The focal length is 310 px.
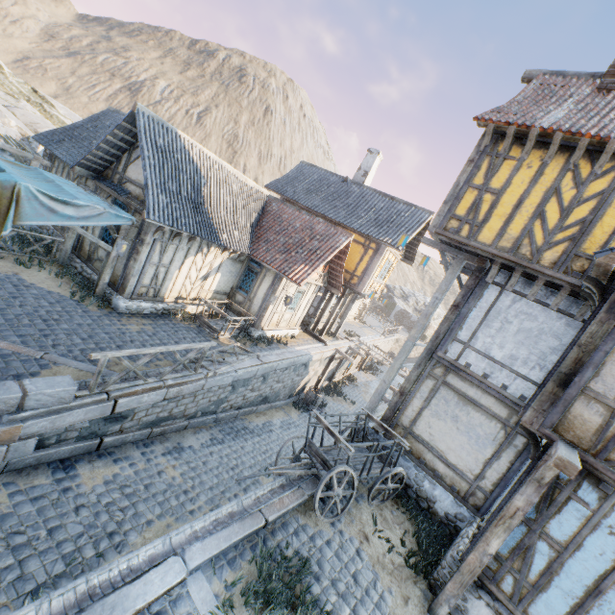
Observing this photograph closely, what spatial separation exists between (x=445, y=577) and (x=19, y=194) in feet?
42.2

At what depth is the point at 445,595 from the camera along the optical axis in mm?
5699

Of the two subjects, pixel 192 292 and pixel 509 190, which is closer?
pixel 509 190

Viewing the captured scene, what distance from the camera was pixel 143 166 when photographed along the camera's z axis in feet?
32.2

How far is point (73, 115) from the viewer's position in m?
27.5

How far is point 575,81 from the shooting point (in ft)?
29.2

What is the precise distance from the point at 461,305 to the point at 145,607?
902 cm

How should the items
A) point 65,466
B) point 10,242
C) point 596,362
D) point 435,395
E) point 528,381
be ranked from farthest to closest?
point 10,242
point 435,395
point 528,381
point 65,466
point 596,362

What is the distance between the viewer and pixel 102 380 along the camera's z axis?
23.5 ft

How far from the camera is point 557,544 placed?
17.2 feet

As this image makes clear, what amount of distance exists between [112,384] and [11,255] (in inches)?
298

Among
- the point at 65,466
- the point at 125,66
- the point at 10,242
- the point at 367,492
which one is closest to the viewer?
the point at 65,466

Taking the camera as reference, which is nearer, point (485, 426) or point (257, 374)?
point (485, 426)

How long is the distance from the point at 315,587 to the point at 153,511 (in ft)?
12.1

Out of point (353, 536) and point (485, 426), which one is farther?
point (485, 426)

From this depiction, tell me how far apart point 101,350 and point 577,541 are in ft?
35.5

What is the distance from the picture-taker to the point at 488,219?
8.01 meters

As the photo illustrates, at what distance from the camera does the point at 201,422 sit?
10.4m

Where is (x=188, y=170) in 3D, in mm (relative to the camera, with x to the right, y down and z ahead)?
(-4508, -5201, 11680)

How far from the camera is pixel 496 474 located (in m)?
7.71

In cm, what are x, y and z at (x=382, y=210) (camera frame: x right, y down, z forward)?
(458, -587, 1869)

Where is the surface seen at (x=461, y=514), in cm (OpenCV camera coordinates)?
(393, 528, 784)

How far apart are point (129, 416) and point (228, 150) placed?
243ft
